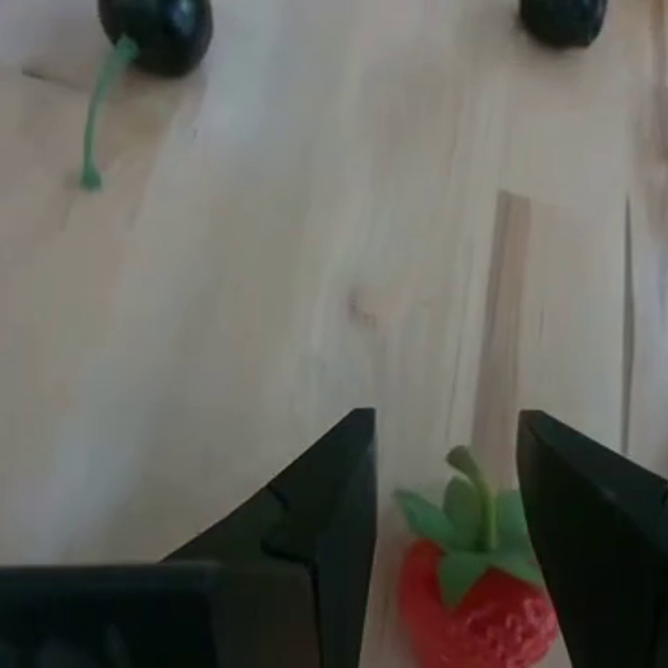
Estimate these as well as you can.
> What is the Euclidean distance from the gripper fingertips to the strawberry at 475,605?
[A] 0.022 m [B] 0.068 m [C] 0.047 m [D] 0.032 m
D
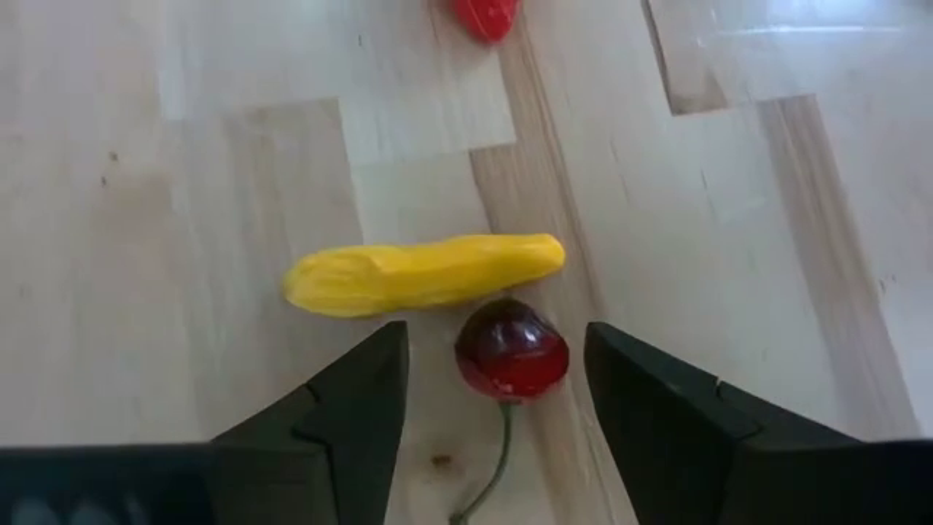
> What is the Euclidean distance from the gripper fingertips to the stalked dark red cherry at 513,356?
0.008 m
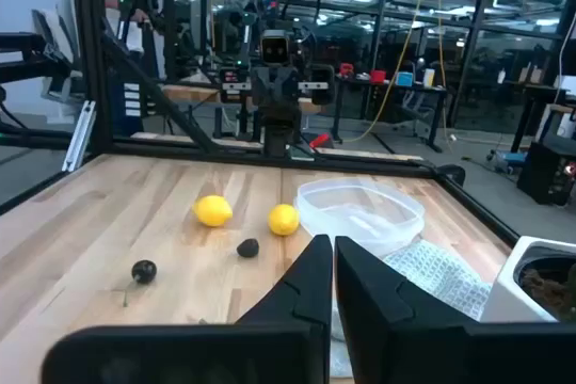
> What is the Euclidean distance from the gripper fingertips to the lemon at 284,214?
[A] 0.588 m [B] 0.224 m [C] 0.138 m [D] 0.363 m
D
